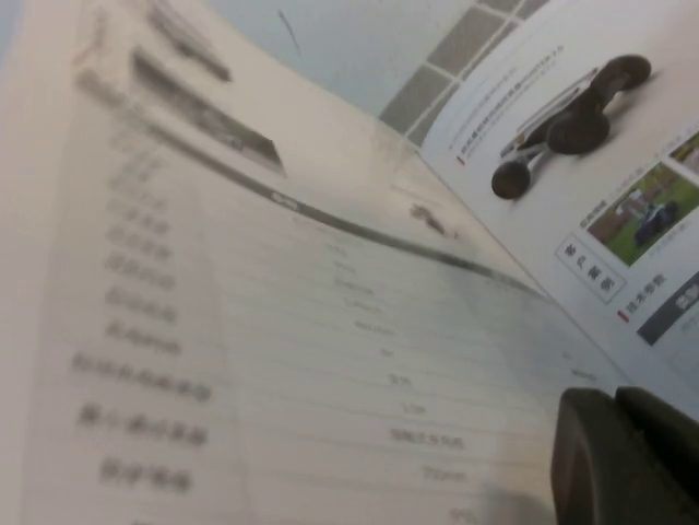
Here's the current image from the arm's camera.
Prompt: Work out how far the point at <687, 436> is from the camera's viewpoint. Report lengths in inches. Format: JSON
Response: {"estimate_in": 3.6}

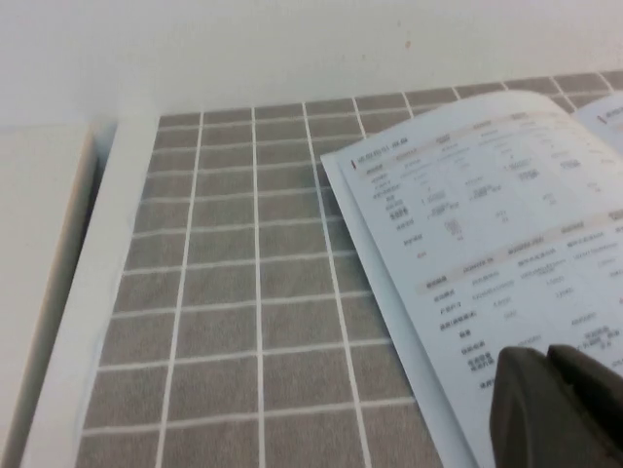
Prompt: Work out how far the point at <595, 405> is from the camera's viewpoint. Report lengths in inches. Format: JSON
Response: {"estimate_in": 3.5}

